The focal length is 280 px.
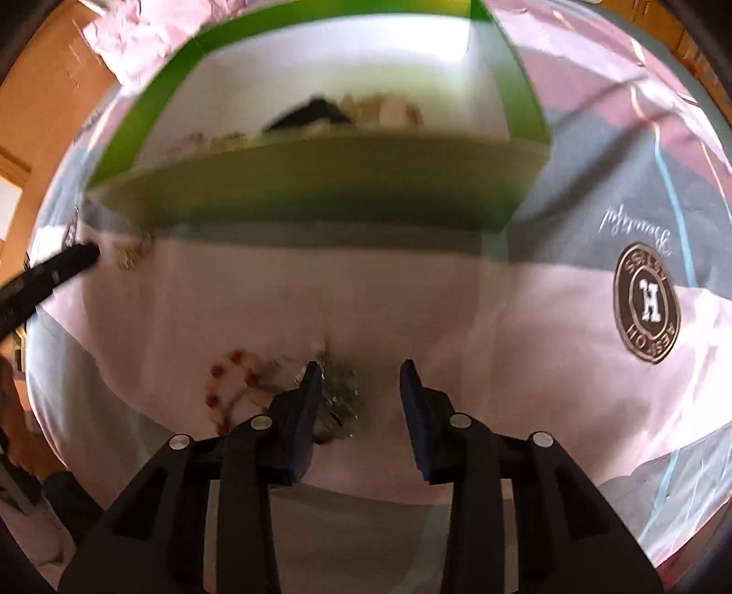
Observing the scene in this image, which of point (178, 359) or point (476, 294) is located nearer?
point (476, 294)

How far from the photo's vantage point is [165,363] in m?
0.157

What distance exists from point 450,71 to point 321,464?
298mm

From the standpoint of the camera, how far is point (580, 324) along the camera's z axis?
0.123 meters

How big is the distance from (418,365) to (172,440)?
4.36 inches

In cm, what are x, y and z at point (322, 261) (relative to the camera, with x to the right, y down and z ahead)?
(-2.1, -2.0, 15.1)

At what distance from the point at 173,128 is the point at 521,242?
11.95 inches

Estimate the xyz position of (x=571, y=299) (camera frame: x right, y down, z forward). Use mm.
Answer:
(117, 0, 126)

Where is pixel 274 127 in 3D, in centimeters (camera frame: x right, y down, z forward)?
(-5.5, -10.8, 14.9)

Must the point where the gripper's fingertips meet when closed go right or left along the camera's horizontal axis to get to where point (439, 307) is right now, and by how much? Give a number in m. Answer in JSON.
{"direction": "right", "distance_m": 0.037}

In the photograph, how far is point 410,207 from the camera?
5.05 inches

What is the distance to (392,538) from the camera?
11.4 centimetres

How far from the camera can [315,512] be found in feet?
0.405

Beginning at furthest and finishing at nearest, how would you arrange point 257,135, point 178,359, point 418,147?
1. point 257,135
2. point 178,359
3. point 418,147

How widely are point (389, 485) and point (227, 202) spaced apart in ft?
0.577

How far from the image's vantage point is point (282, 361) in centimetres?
14.4

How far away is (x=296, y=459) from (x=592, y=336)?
161 millimetres

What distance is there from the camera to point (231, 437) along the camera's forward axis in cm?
6.8

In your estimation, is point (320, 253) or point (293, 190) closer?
point (293, 190)

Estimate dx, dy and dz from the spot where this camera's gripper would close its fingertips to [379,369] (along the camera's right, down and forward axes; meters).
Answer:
(0.008, -0.001, 0.006)

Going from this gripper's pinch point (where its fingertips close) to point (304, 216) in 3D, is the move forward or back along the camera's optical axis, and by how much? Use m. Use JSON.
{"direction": "forward", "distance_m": 0.024}

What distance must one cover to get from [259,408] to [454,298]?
119mm

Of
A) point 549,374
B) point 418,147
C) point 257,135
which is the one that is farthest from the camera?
point 257,135

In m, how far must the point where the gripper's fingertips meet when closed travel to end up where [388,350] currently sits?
0.018

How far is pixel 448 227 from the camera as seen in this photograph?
0.464ft

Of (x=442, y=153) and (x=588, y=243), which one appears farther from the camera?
(x=588, y=243)

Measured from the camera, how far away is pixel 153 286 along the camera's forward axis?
0.171 meters
